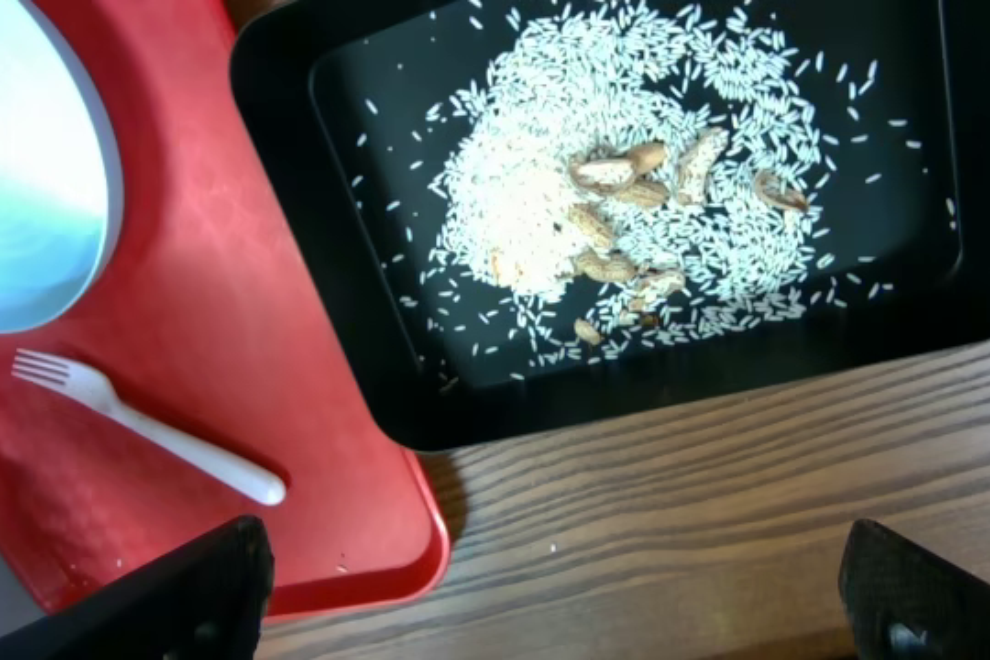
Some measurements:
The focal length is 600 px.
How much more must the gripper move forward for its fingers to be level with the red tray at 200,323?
~8 in

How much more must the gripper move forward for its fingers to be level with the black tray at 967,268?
~6 in

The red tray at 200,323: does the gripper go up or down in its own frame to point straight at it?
down

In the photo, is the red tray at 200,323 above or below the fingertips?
above

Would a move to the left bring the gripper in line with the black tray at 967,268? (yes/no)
no

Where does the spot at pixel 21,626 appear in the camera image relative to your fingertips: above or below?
below

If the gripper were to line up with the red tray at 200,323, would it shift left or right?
left

